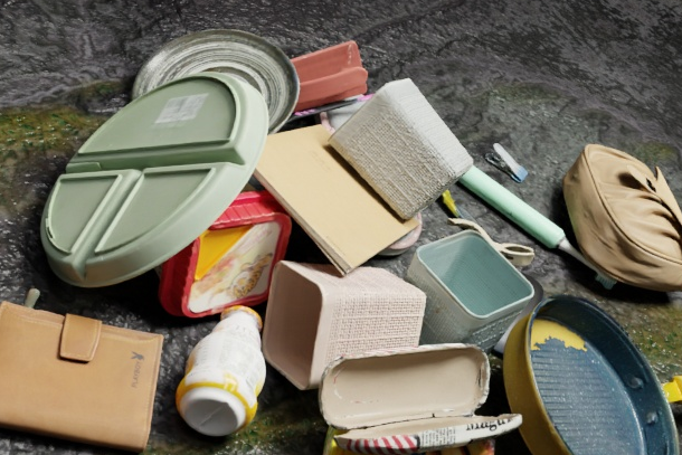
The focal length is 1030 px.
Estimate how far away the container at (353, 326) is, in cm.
88.1
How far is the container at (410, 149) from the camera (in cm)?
104.0
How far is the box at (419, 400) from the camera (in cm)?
81.9
